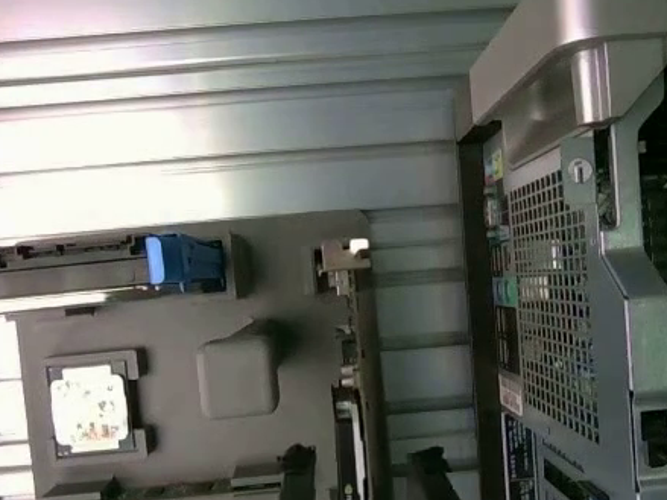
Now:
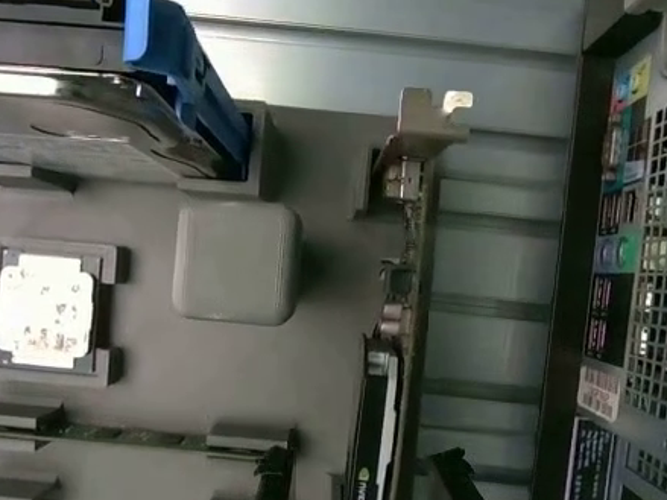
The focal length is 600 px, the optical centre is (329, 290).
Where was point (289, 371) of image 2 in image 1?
[283, 418]
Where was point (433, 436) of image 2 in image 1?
[403, 445]
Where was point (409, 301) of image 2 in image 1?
[357, 364]
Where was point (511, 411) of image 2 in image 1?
[455, 415]
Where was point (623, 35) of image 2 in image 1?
[480, 134]
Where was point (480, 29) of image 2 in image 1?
[380, 132]
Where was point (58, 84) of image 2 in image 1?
[108, 295]
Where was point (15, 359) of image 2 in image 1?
[74, 449]
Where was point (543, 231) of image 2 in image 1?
[454, 276]
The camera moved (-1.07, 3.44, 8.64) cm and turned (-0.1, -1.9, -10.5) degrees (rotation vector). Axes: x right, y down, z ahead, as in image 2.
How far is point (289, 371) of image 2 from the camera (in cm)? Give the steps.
In image 1: (283, 418)
Lens distortion: small
Without the rotation = (283, 418) rotated by (0.1, 1.9, 10.5) degrees = (280, 408)
Parallax in y = 408 − 371 = 37 px
Pixels from centre = 408 − 290 = 118 px
Depth = (focal length × move down − pixels from centre × move ahead) ÷ parallax = (600 × 3.44 − 118 × 8.64) ÷ 37 = (2064 − 1019.52) ÷ 37 = 1044.48 ÷ 37 = 28.2 cm
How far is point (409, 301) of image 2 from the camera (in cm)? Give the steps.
In image 1: (357, 364)
Lens distortion: small
Without the rotation = (357, 364) rotated by (0.1, 1.9, 10.5) degrees = (363, 369)
Parallax in y = 369 − 301 = 68 px
Pixels from centre = 369 − 290 = 79 px
Depth = (focal length × move down − pixels from centre × move ahead) ÷ parallax = (600 × 3.44 − 79 × 8.64) ÷ 68 = (2064 − 682.56) ÷ 68 = 1381.44 ÷ 68 = 20.3 cm
